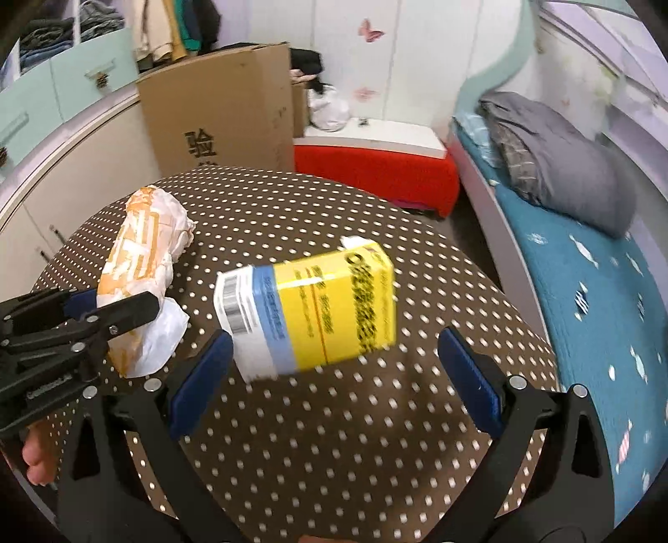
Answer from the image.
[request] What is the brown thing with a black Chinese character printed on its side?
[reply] A cardboard box
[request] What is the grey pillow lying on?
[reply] The bed
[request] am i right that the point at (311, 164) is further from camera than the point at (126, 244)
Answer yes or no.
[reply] Yes
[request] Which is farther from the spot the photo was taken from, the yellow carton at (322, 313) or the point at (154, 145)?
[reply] The point at (154, 145)
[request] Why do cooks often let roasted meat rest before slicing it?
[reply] Resting helps the meat keep more of its juices when it is cut.
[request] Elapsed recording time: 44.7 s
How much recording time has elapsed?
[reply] 44.7 s
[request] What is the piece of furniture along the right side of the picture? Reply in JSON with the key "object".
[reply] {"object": "bed"}
